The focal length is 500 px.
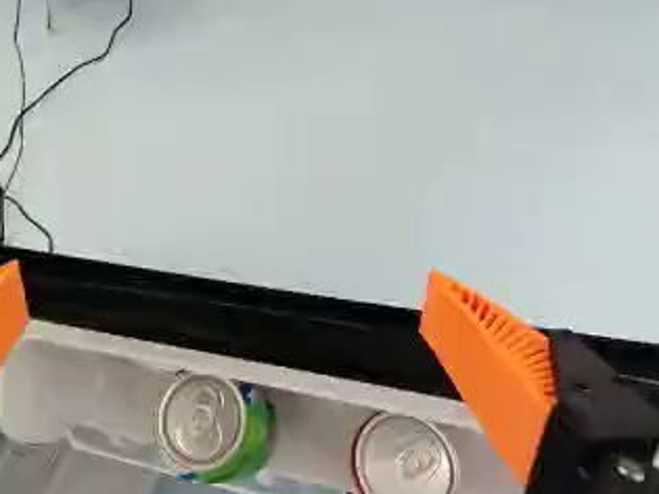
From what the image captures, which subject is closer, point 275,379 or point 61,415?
point 275,379

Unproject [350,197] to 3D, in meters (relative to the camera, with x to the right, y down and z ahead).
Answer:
(0.044, -0.115, 1.180)

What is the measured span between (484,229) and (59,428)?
0.96 metres

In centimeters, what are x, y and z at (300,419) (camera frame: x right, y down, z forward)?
(-2.3, 12.0, 37.9)

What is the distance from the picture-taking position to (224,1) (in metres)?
1.43

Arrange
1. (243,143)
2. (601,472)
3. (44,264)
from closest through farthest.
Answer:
1. (601,472)
2. (44,264)
3. (243,143)

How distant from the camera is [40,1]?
1466mm

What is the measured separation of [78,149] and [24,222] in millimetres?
241

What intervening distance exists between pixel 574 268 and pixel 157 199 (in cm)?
90.5

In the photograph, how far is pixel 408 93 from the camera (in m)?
1.29

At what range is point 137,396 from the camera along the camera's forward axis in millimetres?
389

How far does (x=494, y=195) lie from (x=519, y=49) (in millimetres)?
435

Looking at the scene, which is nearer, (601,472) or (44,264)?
(601,472)

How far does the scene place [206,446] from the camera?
288 mm

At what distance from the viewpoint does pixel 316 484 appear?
1.270ft

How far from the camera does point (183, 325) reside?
10.17 inches

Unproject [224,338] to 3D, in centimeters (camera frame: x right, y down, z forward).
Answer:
(-5.3, 4.5, 25.7)

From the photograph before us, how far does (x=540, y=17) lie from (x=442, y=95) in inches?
14.24

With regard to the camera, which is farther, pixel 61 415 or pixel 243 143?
pixel 243 143

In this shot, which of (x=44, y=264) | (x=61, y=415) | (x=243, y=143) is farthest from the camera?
(x=243, y=143)

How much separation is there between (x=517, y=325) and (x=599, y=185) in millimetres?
1152

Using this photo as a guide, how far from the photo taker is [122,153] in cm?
123.9

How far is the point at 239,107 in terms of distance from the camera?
128.2 centimetres
